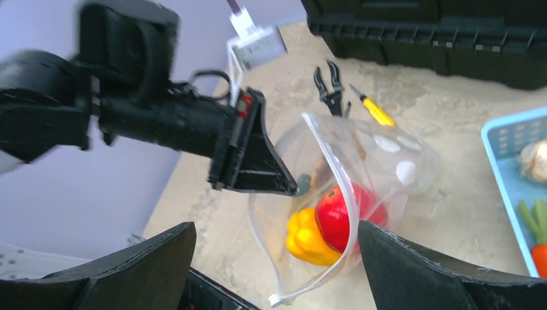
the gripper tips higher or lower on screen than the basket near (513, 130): Lower.
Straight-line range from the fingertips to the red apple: 17 cm.
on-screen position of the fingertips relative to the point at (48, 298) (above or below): Above.
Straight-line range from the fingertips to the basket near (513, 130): 34 cm.
